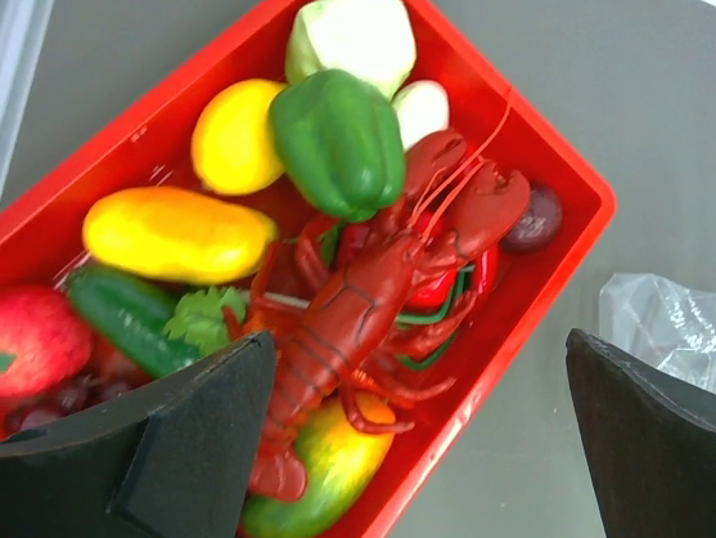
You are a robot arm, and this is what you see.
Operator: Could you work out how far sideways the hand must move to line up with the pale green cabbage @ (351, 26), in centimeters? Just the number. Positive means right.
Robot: -4.5
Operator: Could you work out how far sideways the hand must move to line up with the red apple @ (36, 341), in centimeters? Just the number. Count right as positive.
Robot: -21.8
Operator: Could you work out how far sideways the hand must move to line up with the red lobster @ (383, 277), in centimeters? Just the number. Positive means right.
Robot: -2.2
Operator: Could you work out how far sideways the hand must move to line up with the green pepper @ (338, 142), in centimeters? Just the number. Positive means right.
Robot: -4.7
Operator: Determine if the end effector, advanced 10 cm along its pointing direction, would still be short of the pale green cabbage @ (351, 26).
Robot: yes
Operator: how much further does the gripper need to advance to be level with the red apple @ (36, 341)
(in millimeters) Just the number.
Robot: 71
